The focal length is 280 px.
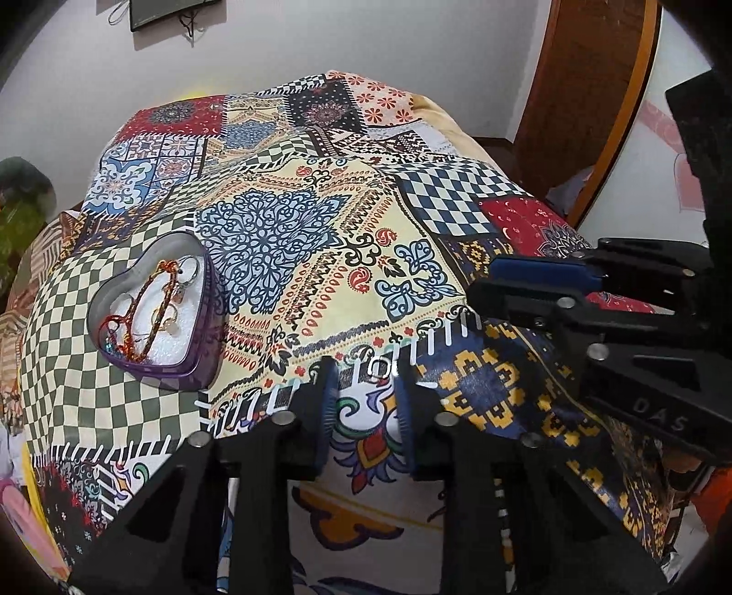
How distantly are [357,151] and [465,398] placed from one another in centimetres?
32.9

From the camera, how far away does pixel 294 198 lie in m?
0.22

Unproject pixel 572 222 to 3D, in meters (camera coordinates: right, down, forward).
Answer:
(0.897, -0.318, 0.961)

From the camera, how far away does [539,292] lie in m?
0.09

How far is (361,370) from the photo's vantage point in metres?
0.12

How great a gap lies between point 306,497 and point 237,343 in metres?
0.10

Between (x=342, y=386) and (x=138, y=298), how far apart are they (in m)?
0.14

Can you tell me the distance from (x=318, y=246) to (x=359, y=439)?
11.3 cm

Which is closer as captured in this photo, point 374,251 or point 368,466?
point 368,466

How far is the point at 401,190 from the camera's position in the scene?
212 millimetres

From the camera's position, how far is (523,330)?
0.14 meters

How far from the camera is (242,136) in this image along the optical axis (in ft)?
1.42

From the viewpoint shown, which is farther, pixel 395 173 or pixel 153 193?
pixel 153 193

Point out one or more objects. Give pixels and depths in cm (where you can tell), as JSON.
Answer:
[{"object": "patchwork bedspread", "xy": [320, 256], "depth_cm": 16.1}, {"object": "heart-shaped purple tin", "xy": [156, 316], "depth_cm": 13.4}, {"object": "small silver ring", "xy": [380, 369]}]

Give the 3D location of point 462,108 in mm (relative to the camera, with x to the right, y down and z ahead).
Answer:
(622, -1206, 1457)

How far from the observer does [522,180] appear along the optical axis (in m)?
1.56

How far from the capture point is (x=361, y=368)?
123 mm

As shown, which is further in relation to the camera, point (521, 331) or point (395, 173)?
point (395, 173)
